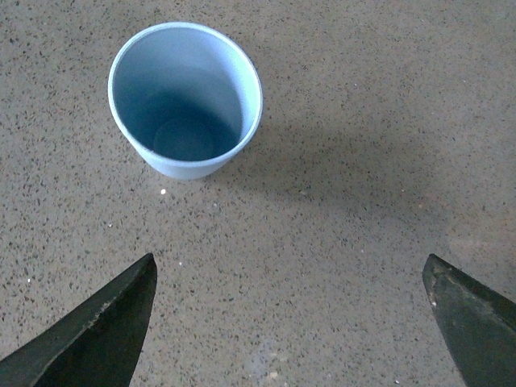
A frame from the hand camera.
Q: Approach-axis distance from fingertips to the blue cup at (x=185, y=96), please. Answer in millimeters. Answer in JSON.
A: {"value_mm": 164}
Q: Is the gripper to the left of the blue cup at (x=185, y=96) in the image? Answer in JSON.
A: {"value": false}
